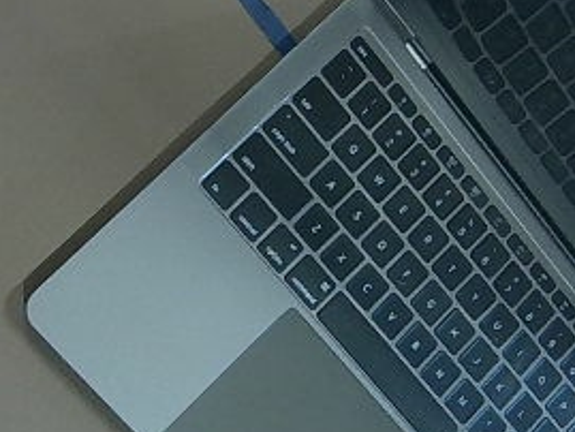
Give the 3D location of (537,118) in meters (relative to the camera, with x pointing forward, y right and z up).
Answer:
(0.441, 0.108, 0.042)

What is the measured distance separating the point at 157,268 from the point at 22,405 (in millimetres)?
82

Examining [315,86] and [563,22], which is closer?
[563,22]

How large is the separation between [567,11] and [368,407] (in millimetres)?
210

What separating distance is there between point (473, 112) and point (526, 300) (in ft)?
0.32

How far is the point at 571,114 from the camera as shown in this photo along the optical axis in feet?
1.34

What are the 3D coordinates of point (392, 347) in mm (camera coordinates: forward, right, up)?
(475, 49, -62)

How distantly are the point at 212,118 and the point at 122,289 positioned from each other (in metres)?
0.09

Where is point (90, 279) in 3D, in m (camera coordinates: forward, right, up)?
(0.420, -0.084, -0.027)

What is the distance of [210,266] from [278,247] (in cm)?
3.3

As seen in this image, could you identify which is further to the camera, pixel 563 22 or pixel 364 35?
pixel 364 35

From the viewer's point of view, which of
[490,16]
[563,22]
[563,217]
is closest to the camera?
[563,22]

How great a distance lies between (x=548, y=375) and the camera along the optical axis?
0.51 meters

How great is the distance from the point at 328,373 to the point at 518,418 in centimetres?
10.4

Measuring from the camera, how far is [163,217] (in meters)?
0.43

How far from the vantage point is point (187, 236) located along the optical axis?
1.428 ft

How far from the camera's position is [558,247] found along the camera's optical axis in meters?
0.50

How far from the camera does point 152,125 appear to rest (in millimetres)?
429

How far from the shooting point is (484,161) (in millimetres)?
484

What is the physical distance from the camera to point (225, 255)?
442 millimetres

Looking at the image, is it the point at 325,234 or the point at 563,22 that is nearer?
the point at 563,22

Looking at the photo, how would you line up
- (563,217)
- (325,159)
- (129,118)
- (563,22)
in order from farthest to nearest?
(563,217) → (325,159) → (129,118) → (563,22)

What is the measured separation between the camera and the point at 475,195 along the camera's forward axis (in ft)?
1.59
